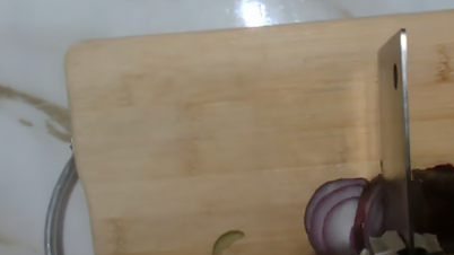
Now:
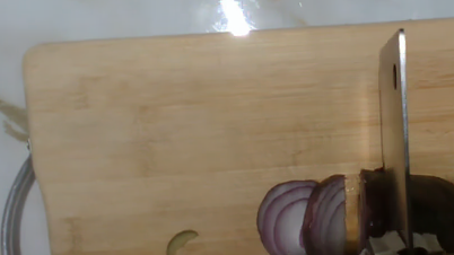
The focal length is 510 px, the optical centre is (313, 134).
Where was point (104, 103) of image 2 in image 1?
[147, 100]
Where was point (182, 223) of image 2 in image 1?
[228, 224]
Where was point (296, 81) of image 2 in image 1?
[344, 75]
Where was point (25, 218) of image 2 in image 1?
[68, 219]
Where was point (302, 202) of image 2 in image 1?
[352, 201]
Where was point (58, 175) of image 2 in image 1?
[102, 175]
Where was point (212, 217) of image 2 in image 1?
[259, 217]
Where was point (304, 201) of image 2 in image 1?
[354, 200]
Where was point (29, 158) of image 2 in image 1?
[72, 158]
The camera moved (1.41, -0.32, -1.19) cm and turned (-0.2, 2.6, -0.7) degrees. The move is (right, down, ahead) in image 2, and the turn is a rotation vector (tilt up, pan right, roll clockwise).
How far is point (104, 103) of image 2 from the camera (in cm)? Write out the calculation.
Match in image 1: (147, 100)
Lens distortion: small
With the camera's turn undone = (147, 100) rotated by (0.2, -2.6, 0.7) degrees = (121, 95)
Disparity in x = 121 - 104 = 17 px
Pixels from centre = 121 - 313 = -192 px
Depth = (focal length * move right - pixels from centre * move ahead) / disparity = (510 * 1.41 - (-192) * (-1.19)) / 17 = (719.1 - 228.48) / 17 = 490.62 / 17 = 28.9 cm
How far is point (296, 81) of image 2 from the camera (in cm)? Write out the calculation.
Match in image 1: (344, 75)
Lens distortion: small
With the camera's turn undone = (344, 75) rotated by (0.2, -2.6, 0.7) degrees = (322, 74)
Disparity in x = 322 - 296 = 26 px
Pixels from centre = 322 - 313 = 9 px
Depth = (focal length * move right - pixels from centre * move ahead) / disparity = (510 * 1.41 - 9 * (-1.19)) / 26 = (719.1 - (-10.71)) / 26 = 729.81 / 26 = 28.1 cm
